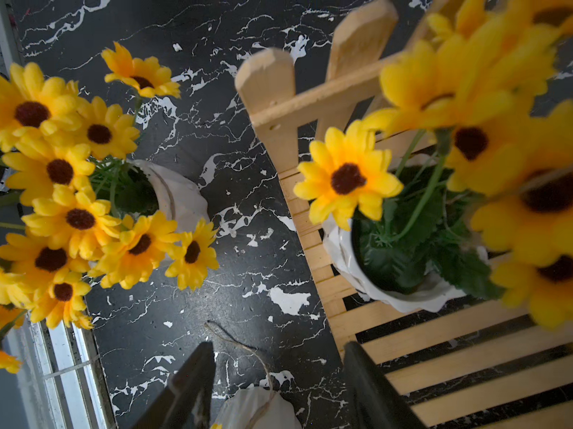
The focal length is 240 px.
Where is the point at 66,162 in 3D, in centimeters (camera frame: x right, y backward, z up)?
(-10.6, -11.3, 2.4)

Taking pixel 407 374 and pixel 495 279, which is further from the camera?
pixel 407 374

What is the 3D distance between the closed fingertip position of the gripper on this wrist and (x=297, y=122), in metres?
0.09

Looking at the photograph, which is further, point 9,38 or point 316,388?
point 9,38

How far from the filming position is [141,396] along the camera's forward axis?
251 mm

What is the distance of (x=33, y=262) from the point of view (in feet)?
0.36

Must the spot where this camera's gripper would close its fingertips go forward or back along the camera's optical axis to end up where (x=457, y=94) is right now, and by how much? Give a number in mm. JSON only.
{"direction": "back", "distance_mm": 38}

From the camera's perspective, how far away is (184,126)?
0.25 meters

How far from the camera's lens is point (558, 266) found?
73mm

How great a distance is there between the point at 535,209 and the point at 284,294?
204mm

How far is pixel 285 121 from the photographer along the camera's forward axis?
0.11 meters

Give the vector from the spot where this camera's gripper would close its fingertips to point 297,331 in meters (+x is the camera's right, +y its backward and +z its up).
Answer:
(0.013, -0.147, -0.058)

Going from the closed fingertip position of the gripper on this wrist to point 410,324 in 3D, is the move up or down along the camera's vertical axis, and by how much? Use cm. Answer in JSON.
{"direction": "down", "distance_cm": 4.4}

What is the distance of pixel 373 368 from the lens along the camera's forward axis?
0.07 metres

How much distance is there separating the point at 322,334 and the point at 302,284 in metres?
0.05

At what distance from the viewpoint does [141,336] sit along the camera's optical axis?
252 millimetres

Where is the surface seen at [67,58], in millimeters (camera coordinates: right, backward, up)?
(-246, -263, 164)

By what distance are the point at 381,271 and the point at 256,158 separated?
15.9 centimetres

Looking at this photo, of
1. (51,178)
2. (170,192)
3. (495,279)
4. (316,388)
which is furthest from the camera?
(316,388)

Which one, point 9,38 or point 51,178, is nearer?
point 51,178

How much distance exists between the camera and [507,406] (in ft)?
0.73

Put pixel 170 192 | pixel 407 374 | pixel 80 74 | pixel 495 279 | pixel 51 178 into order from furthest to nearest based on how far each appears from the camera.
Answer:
pixel 80 74 → pixel 407 374 → pixel 170 192 → pixel 51 178 → pixel 495 279

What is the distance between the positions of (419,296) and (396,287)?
0.01 m

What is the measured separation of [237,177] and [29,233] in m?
0.16

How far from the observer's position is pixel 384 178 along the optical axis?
0.256 ft

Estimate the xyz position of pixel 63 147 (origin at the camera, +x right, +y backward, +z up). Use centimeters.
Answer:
(-10.3, -10.8, 2.9)

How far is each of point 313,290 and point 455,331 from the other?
125 mm
